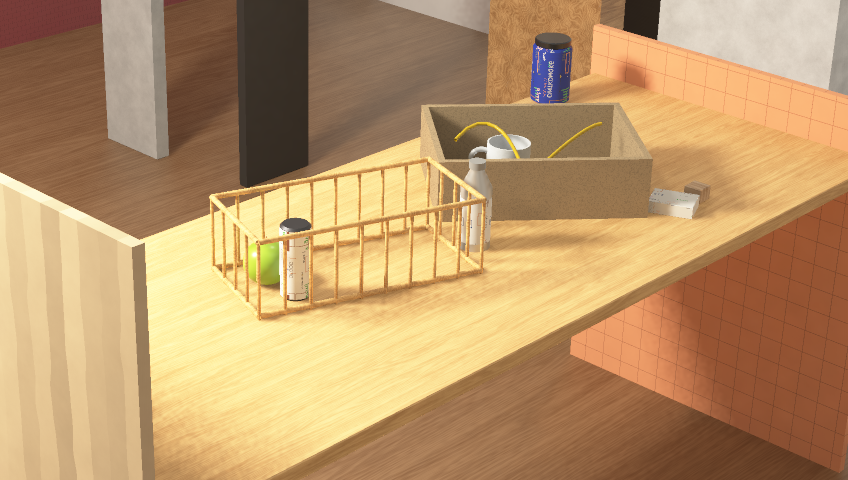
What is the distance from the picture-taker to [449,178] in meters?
3.193

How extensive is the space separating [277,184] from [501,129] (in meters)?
0.549

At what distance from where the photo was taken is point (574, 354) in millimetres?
4323

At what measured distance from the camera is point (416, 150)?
139.64 inches

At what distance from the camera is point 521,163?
10.484 ft

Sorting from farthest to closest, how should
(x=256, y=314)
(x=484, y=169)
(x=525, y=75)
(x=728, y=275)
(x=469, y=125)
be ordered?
(x=525, y=75) > (x=728, y=275) > (x=469, y=125) > (x=484, y=169) > (x=256, y=314)

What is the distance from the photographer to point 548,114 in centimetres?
347.1

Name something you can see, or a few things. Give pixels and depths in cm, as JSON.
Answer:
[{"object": "block", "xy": [698, 190], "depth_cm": 332.8}, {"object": "can", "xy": [295, 259], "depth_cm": 287.9}]

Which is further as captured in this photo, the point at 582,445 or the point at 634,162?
the point at 582,445

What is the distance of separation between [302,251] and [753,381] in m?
1.472

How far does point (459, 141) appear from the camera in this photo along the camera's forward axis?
3475 millimetres

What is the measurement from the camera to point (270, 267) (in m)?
2.927

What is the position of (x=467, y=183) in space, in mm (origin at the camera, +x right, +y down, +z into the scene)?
(77, -100, 3070)

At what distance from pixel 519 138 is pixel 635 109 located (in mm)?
503

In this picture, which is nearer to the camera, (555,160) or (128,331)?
(128,331)

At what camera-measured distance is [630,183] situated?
3237 millimetres

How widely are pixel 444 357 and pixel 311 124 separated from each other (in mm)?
3045

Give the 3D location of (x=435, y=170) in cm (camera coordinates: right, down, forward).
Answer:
(2.1, -13.0, 323.3)
